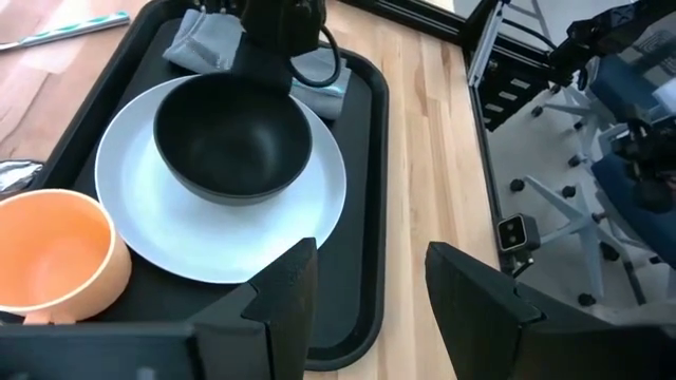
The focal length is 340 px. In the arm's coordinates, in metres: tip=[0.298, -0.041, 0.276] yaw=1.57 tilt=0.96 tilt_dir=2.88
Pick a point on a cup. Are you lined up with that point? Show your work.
Cup: at (53, 254)
Spot straight below the gripper: (256, 357)
Error right in the image ≈ -0.188 m
Error up in the image ≈ 0.072 m
Image right, in the arm's axes = (cos(yaw), sin(yaw)) = (cos(1.57), sin(1.57)) = (0.001, 1.000)
Image up, in the arm's axes = (-sin(yaw), cos(yaw)) = (-1.000, 0.001)
Move = error right × image right + error up × image up = -0.188 × (0.001, 1.000) + 0.072 × (-1.000, 0.001) = (-0.072, -0.188) m
Target = tip + move = (0.298, -0.041) + (-0.072, -0.188) = (0.226, -0.229) m
Length of the move = √((-0.072)² + (-0.188)²) = 0.201 m
Lined up (within 0.02 m)? 0.201 ≥ 0.02, so no
